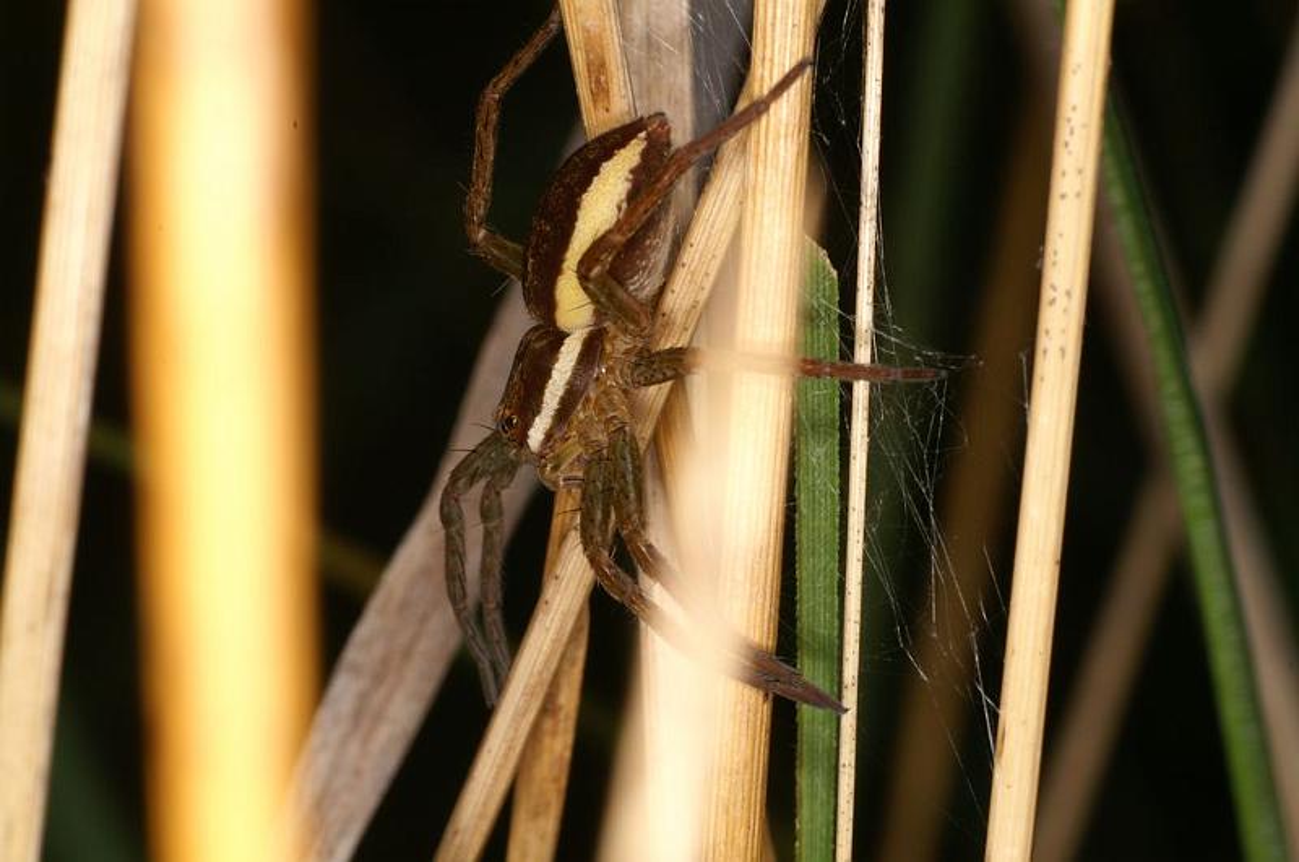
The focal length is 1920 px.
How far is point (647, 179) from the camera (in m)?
0.076
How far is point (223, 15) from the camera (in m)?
0.078
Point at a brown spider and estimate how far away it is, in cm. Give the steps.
Location: (591, 361)
Edges: (494, 702), (557, 10)
Apparent span = √((557 − 494)² + (702 − 10)²) = 695 px
Real span ≈ 3.0 cm
Depth = focal length × real span ÷ apparent span = 1920 × 3.0 ÷ 695 = 8.3 cm
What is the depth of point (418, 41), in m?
0.111
